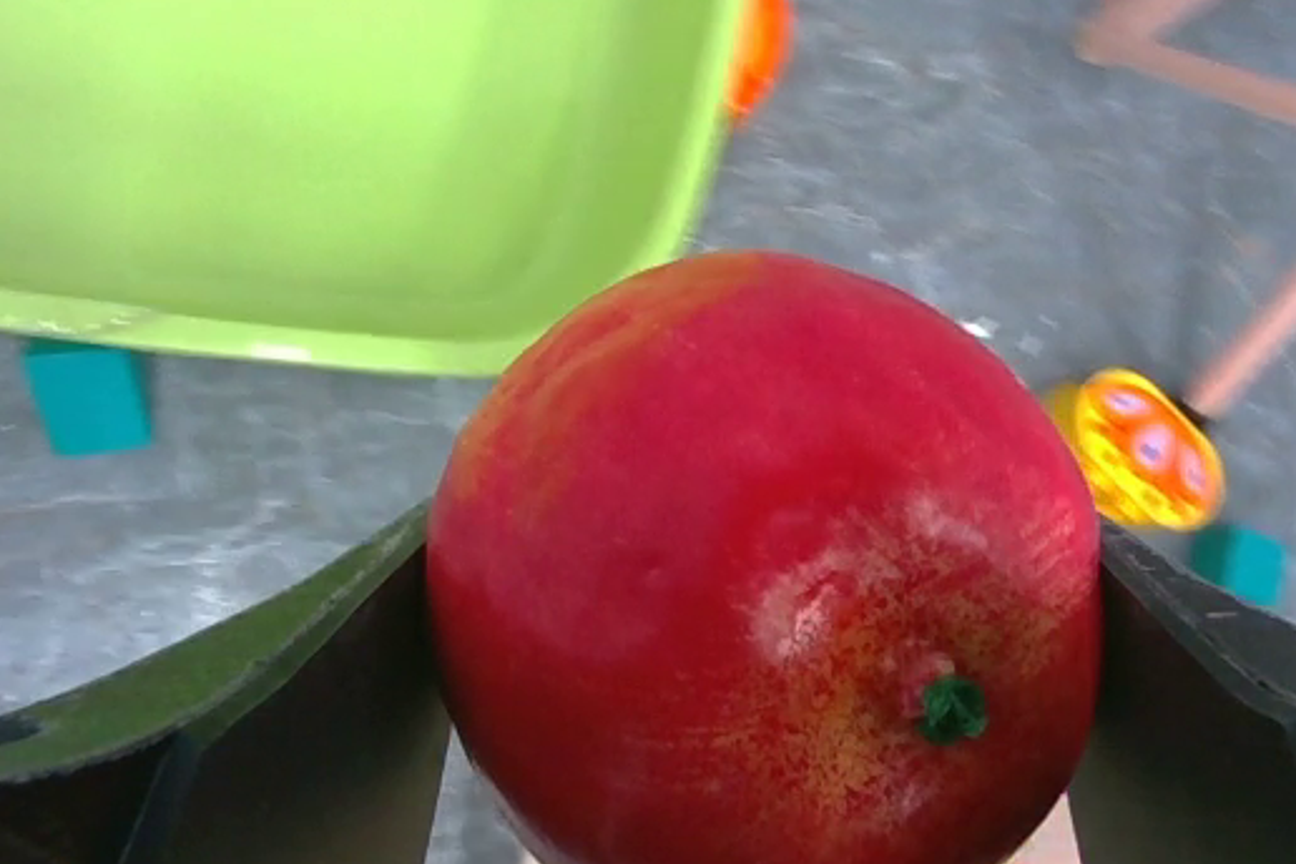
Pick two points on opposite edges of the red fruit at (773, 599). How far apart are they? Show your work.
Physical size ≈ 6.7 cm
Edge pixels: (488, 779), (1051, 425)
Size in the image = √((1051 − 488)² + (779 − 425)²) = 665 px
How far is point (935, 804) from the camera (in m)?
0.098
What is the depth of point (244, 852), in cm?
7.9
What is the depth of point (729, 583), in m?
0.095
